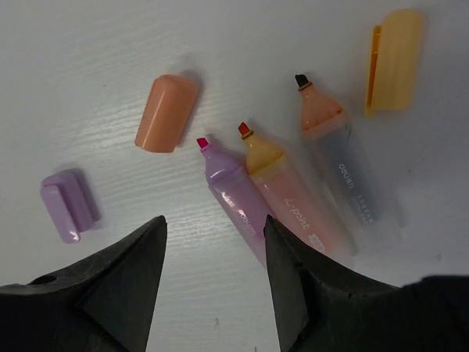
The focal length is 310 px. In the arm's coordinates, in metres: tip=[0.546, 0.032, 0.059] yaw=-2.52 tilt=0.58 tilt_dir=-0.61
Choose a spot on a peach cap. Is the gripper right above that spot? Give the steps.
Peach cap: pixel (168, 112)
Going straight down, the gripper lands at: (226, 204)
Gap right in the image ≈ -0.029 m
Gap up in the image ≈ 0.051 m
Image right, in the arm's axes = (cos(yaw), sin(yaw)) = (cos(-2.52), sin(-2.52)) = (-0.813, -0.582)
Image up, in the arm's axes = (-sin(yaw), cos(yaw)) = (0.582, -0.813)
Move = gap right × image right + gap up × image up = -0.029 × (-0.813, -0.582) + 0.051 × (0.582, -0.813) = (0.053, -0.025) m
Goal = tip + move = (0.546, 0.032) + (0.053, -0.025) = (0.599, 0.007) m
Distance to move = √(0.053² + (-0.025)²) = 0.059 m
Lined up (within 0.02 m)? 0.059 ≥ 0.02, so no
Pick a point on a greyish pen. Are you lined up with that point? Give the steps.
Greyish pen: pixel (349, 167)
Going straight down, the gripper lands at: (226, 204)
Gap right in the image ≈ 0.062 m
Gap up in the image ≈ 0.025 m
Image right, in the arm's axes = (cos(yaw), sin(yaw)) = (cos(-2.52), sin(-2.52)) = (-0.813, -0.582)
Image up, in the arm's axes = (-sin(yaw), cos(yaw)) = (0.582, -0.813)
Move = gap right × image right + gap up × image up = 0.062 × (-0.813, -0.582) + 0.025 × (0.582, -0.813) = (-0.036, -0.056) m
Goal = tip + move = (0.546, 0.032) + (-0.036, -0.056) = (0.510, -0.024) m
Distance to move = √((-0.036)² + (-0.056)²) = 0.067 m
Lined up (within 0.02 m)? 0.067 ≥ 0.02, so no
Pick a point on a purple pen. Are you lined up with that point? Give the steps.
Purple pen: pixel (234, 188)
Going straight down, the gripper lands at: (226, 204)
Gap right in the image ≈ 0.005 m
Gap up in the image ≈ 0.010 m
Image right, in the arm's axes = (cos(yaw), sin(yaw)) = (cos(-2.52), sin(-2.52)) = (-0.813, -0.582)
Image up, in the arm's axes = (-sin(yaw), cos(yaw)) = (0.582, -0.813)
Move = gap right × image right + gap up × image up = 0.005 × (-0.813, -0.582) + 0.010 × (0.582, -0.813) = (0.002, -0.011) m
Goal = tip + move = (0.546, 0.032) + (0.002, -0.011) = (0.548, 0.021) m
Distance to move = √(0.002² + (-0.011)²) = 0.011 m
Lined up (within 0.02 m)? 0.011 < 0.02, so yes
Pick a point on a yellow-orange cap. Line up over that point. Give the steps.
Yellow-orange cap: pixel (395, 59)
Going straight down, the gripper lands at: (226, 204)
Gap right in the image ≈ 0.074 m
Gap up in the image ≈ 0.075 m
Image right, in the arm's axes = (cos(yaw), sin(yaw)) = (cos(-2.52), sin(-2.52)) = (-0.813, -0.582)
Image up, in the arm's axes = (-sin(yaw), cos(yaw)) = (0.582, -0.813)
Move = gap right × image right + gap up × image up = 0.074 × (-0.813, -0.582) + 0.075 × (0.582, -0.813) = (-0.017, -0.104) m
Goal = tip + move = (0.546, 0.032) + (-0.017, -0.104) = (0.529, -0.072) m
Distance to move = √((-0.017)² + (-0.104)²) = 0.105 m
Lined up before moving (within 0.02 m)? 0.105 ≥ 0.02, so no
